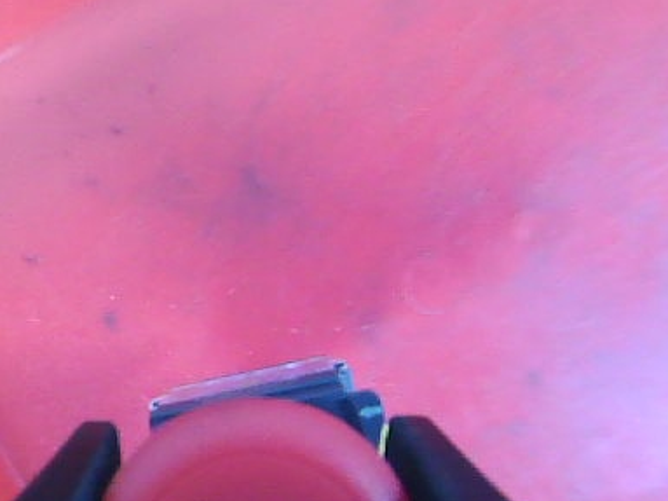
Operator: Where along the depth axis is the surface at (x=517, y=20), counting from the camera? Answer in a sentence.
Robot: The distance from the camera to the surface at (x=517, y=20) is 24.6 centimeters.
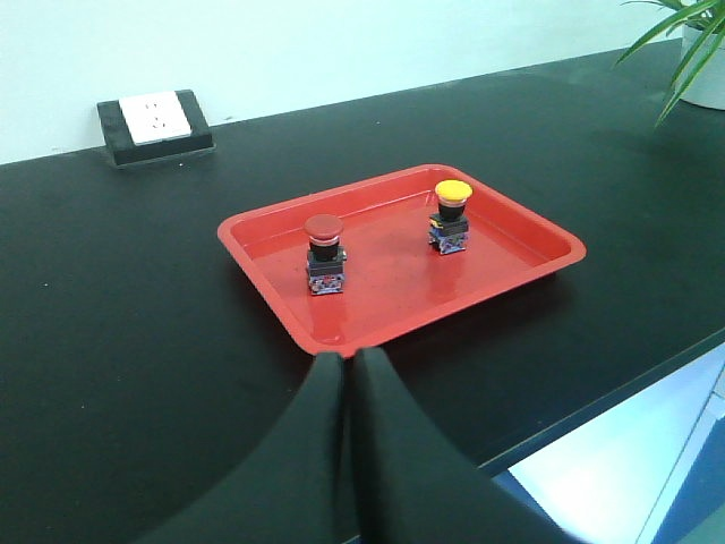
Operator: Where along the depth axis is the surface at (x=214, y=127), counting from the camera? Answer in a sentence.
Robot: The distance from the camera to the surface at (x=214, y=127) is 95.2 centimeters.
